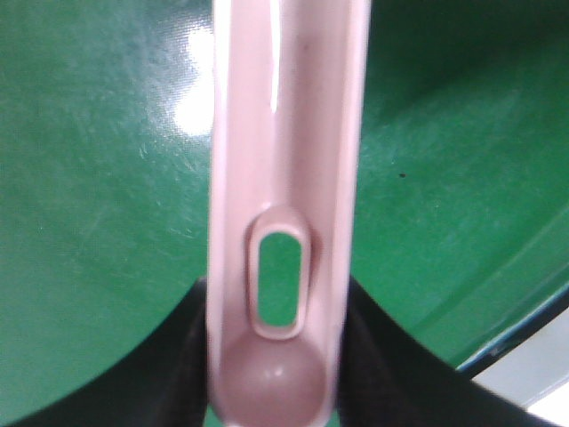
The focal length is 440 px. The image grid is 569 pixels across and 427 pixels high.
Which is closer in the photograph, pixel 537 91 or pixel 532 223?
pixel 537 91

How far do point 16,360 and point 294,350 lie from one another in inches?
12.68

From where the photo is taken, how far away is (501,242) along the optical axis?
0.686 feet

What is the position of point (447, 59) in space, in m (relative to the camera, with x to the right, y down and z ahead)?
(0.066, -0.052, 0.168)

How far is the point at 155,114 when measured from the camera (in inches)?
7.91

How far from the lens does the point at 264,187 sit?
11.3 cm

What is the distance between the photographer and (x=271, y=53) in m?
0.111

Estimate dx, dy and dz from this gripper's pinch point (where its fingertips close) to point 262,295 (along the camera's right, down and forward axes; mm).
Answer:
(-6, 21, 105)

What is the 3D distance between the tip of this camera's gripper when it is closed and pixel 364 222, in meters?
0.104

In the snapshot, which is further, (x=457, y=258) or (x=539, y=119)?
(x=457, y=258)

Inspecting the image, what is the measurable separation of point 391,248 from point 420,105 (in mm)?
75

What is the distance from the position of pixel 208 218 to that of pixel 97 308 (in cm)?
10.8

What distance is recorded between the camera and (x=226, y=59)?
100mm

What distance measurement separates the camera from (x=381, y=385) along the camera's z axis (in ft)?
0.227

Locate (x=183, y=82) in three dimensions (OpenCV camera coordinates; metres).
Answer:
(-0.039, -0.050, 0.191)

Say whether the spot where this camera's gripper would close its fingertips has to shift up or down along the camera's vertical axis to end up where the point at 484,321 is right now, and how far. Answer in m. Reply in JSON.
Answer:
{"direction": "down", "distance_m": 0.037}

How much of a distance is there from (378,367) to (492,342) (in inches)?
8.20

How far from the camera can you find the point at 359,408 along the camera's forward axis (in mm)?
62

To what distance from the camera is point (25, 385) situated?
1.121 feet

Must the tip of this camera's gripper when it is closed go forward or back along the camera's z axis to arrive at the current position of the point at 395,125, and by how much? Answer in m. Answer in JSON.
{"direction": "forward", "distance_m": 0.065}

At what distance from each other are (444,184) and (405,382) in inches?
5.48

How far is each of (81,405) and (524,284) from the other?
0.220 metres

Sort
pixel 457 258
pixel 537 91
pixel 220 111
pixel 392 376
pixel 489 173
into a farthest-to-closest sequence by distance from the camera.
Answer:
pixel 457 258
pixel 489 173
pixel 537 91
pixel 220 111
pixel 392 376

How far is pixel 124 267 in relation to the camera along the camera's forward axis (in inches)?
10.06

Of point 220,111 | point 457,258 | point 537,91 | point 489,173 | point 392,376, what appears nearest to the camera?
point 392,376

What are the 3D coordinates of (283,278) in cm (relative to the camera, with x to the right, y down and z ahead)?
(0.5, 4.2, 22.3)

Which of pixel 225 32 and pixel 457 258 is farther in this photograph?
pixel 457 258
